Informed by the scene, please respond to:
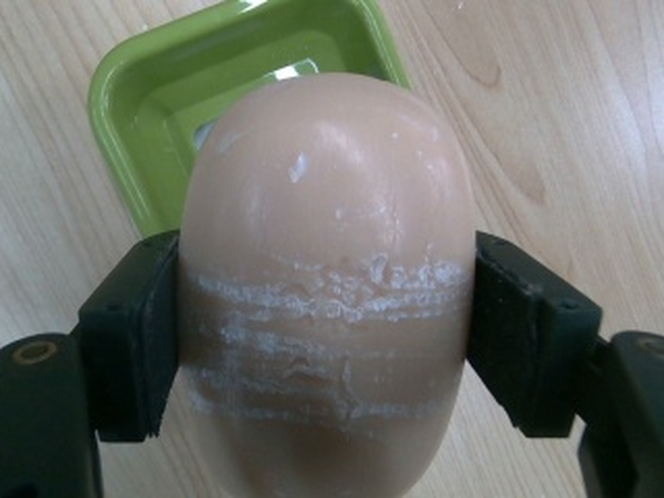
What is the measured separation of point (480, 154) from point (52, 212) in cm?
16.2

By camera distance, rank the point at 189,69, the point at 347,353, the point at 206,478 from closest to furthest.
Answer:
the point at 347,353, the point at 189,69, the point at 206,478

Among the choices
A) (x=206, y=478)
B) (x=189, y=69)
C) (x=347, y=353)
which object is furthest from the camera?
(x=206, y=478)

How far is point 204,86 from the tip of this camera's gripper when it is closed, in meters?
0.086

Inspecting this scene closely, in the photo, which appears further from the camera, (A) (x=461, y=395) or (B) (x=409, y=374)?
(A) (x=461, y=395)

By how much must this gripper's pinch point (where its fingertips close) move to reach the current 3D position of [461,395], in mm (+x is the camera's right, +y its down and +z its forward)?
(53, 51, 75)

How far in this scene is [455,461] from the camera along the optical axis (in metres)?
0.188

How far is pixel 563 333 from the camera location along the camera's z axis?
7.1 centimetres

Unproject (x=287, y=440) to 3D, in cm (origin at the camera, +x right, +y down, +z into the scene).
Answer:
(-0.7, 3.2, 7.3)

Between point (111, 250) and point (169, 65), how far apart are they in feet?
0.226

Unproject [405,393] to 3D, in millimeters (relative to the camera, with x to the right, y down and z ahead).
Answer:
(12, 24, 75)

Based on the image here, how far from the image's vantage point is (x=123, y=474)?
16.3 cm

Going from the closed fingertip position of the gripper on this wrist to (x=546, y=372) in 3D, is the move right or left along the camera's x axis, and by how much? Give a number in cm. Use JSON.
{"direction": "right", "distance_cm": 3.4}

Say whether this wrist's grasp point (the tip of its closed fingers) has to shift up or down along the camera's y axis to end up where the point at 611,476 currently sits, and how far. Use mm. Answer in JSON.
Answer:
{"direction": "down", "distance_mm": 24}

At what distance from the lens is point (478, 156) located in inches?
7.16

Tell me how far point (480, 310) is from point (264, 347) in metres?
0.042

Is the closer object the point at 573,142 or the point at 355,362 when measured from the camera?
the point at 355,362

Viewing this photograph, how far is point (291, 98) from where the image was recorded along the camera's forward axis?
0.245 feet

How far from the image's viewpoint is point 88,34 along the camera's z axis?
151 millimetres

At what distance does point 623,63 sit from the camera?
19.1cm

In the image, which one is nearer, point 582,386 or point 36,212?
point 582,386

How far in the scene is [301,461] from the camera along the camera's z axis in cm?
7.5

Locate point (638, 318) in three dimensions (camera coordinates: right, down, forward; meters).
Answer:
(0.129, 0.030, 0.201)

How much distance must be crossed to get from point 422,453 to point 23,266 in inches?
5.82

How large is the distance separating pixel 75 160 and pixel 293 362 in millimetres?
129

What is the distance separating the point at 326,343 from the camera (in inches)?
2.75

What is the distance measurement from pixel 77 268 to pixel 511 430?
18.3cm
